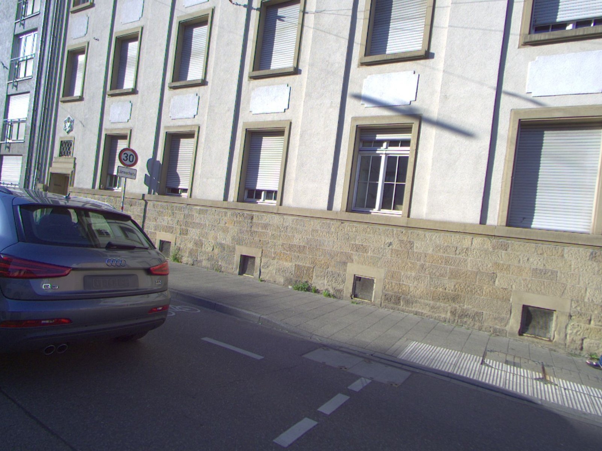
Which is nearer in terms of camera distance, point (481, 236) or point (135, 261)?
point (135, 261)

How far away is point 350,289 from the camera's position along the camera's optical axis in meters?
8.19

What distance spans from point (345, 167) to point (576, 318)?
16.9 feet

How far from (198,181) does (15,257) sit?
8.32 metres

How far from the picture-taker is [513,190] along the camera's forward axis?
6998mm

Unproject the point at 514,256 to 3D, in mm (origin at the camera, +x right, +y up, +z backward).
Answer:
(3843, -541, -6678)

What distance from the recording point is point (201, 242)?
1055 cm

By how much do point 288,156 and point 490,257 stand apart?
510cm

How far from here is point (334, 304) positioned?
7738 millimetres

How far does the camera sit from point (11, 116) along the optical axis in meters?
17.3

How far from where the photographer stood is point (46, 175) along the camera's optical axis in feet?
50.3

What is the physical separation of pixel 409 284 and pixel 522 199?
2.60 m

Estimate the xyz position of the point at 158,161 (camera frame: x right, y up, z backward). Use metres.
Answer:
(-4.56, 1.97, -11.89)

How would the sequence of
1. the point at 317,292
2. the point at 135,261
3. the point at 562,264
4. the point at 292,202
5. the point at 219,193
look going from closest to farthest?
the point at 135,261 < the point at 562,264 < the point at 317,292 < the point at 292,202 < the point at 219,193

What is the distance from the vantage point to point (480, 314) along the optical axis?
22.5ft

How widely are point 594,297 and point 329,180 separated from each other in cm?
538

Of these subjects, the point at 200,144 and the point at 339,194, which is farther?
the point at 200,144

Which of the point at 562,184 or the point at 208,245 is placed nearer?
the point at 562,184

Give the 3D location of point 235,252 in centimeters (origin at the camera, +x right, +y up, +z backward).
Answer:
(-175, -71, -988)

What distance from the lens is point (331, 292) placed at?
27.6 feet

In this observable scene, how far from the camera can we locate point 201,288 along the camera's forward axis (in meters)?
7.82

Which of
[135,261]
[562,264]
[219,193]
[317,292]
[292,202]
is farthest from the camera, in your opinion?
[219,193]

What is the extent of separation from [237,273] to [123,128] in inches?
275
